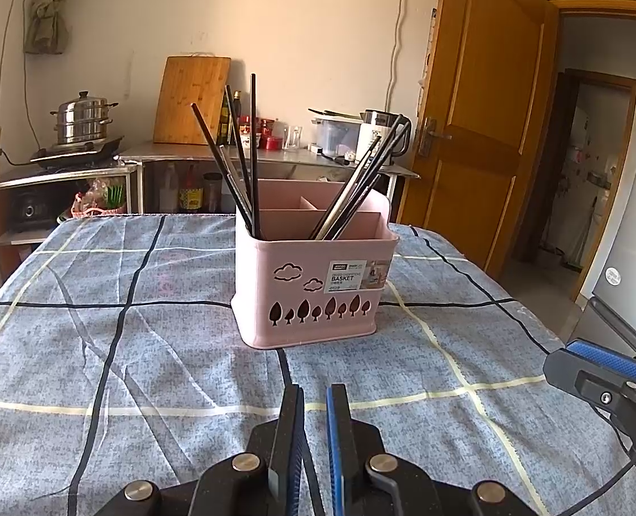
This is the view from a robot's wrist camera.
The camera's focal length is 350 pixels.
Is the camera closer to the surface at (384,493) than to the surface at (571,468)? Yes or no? Yes.
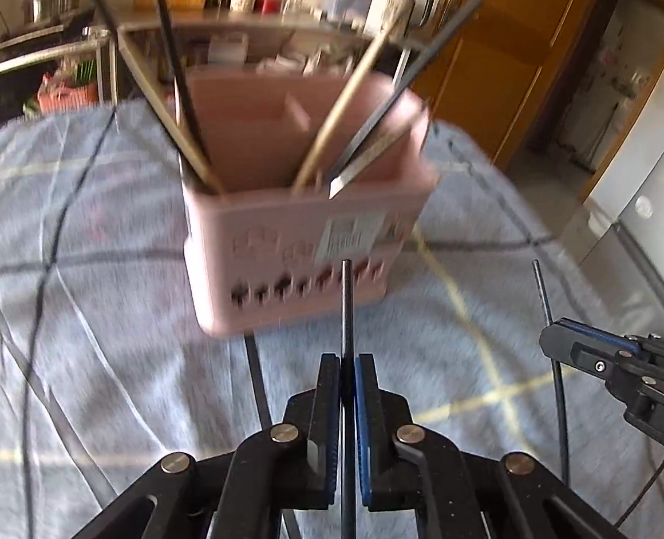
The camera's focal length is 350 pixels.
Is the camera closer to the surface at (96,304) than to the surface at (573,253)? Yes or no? Yes.
